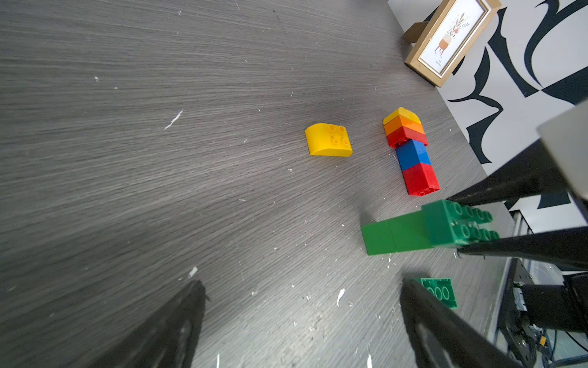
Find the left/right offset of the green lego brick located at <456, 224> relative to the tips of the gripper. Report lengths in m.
Right: 0.119 m

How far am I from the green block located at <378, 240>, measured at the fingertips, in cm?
15.0 cm

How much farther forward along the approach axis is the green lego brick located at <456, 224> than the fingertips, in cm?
6.1 cm

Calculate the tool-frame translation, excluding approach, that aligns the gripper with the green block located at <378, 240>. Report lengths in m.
Right: 0.084 m and down: 0.067 m

